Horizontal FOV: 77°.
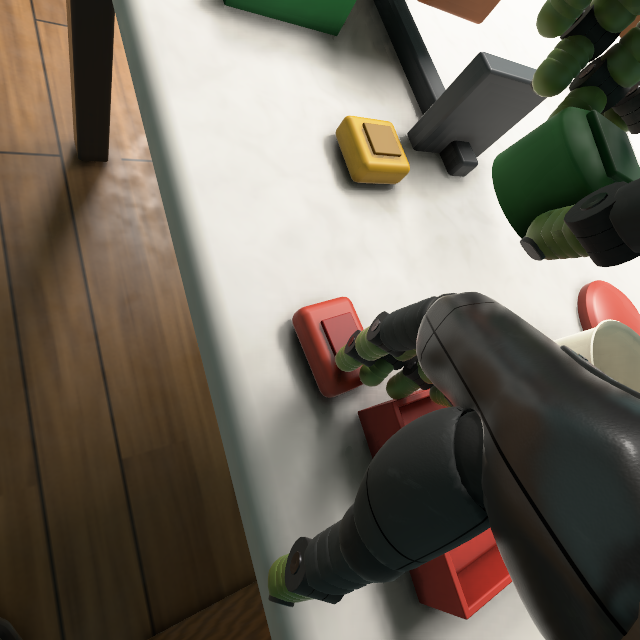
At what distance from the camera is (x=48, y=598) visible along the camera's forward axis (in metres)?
0.724

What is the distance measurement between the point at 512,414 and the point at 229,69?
0.308 m

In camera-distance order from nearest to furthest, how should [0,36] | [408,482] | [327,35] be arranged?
[408,482] < [327,35] < [0,36]

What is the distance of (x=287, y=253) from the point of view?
0.259 meters

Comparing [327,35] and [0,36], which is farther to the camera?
[0,36]

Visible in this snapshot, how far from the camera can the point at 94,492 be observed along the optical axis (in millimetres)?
808

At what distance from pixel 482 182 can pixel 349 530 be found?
379mm

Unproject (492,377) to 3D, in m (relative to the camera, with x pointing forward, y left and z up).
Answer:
(0.094, -0.040, -0.013)

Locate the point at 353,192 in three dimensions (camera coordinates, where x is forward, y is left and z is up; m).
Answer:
(0.308, -0.026, 0.098)

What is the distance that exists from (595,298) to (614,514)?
1.354ft

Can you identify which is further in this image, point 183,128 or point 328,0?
point 328,0

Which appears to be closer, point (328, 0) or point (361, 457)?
point (361, 457)

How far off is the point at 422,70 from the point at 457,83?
87 mm

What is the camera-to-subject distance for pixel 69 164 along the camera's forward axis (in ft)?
3.313

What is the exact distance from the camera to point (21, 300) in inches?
33.91

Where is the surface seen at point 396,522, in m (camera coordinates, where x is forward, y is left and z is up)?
(0.098, -0.019, -0.050)

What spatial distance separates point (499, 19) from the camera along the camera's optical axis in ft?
1.877

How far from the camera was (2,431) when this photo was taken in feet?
2.536

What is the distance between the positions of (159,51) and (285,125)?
9.3cm

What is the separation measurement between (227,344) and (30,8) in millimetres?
1448

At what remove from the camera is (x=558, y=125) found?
0.131 metres

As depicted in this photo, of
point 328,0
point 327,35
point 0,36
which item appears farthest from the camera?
point 0,36

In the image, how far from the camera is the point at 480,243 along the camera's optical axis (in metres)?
0.364
